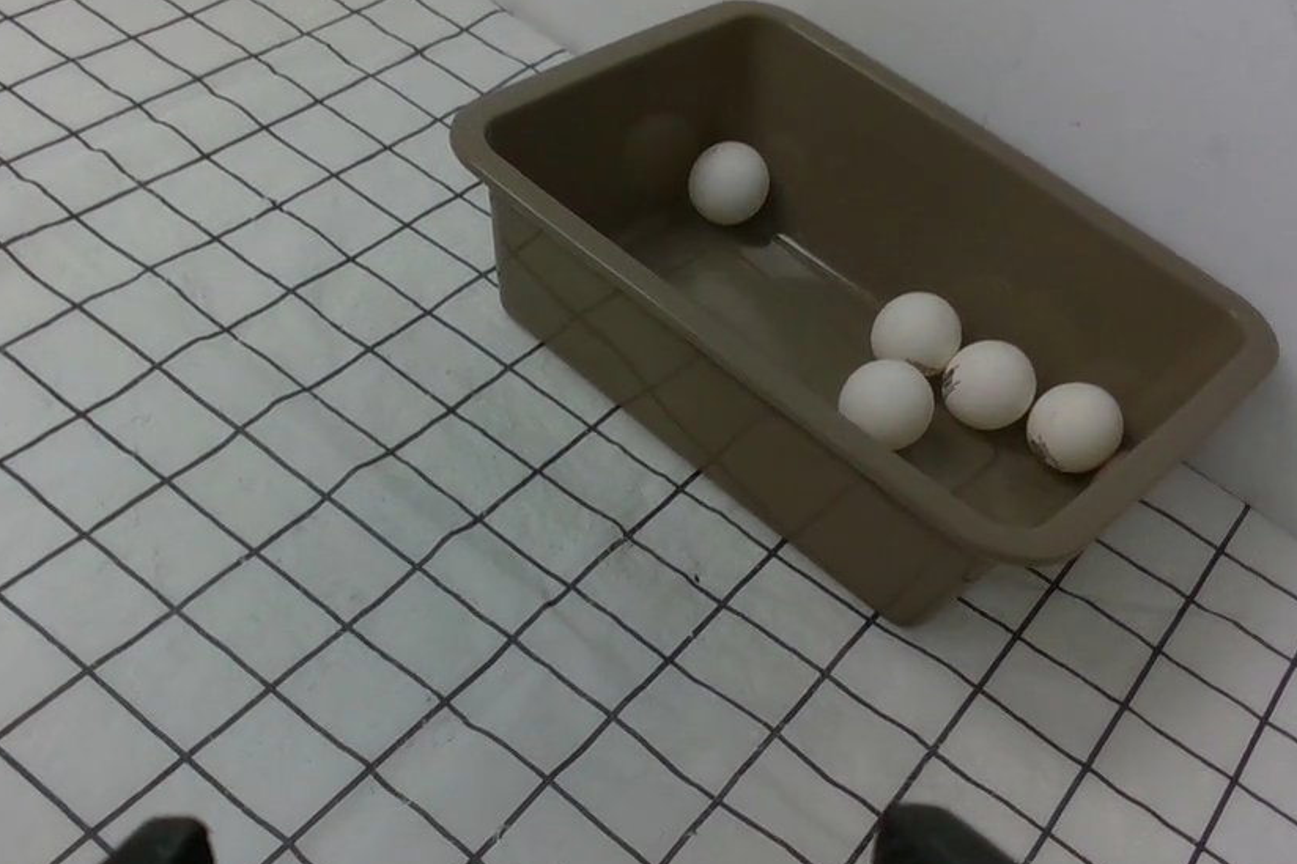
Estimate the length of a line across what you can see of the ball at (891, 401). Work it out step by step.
Actual size ~ 4.0 cm
Edge pixels: (853, 372), (925, 427)
Size in the image = sqrt((925 - 853)**2 + (427 - 372)**2) = 91 px
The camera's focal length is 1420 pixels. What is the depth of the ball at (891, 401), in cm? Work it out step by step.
Depth = focal length * actual size / size in the image = 1420 * 4.0 / 91 = 62.4 cm
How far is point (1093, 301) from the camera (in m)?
0.64
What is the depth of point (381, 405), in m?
0.60
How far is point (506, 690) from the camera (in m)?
0.52
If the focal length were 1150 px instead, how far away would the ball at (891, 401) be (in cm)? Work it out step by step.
Depth = focal length * actual size / size in the image = 1150 * 4.0 / 91 = 50.5 cm
